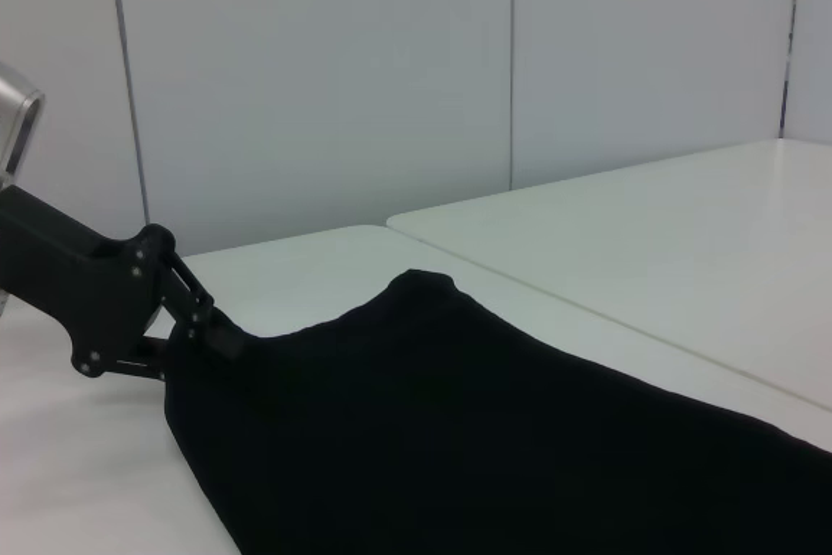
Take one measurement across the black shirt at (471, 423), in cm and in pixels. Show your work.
Real span ≈ 29.6 cm
Opposite edges: (169, 423), (763, 423)
Span in pixels = 763 - 169 = 594 px
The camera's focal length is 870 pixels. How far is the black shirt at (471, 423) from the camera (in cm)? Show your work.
Depth = focal length * real span / span in pixels = 870 * 29.6 / 594 = 43.4 cm
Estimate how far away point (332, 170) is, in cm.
85.3
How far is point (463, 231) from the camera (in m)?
0.777
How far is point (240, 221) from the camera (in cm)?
82.4
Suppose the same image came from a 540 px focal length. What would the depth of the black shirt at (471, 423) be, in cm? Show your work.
Depth = focal length * real span / span in pixels = 540 * 29.6 / 594 = 26.9 cm
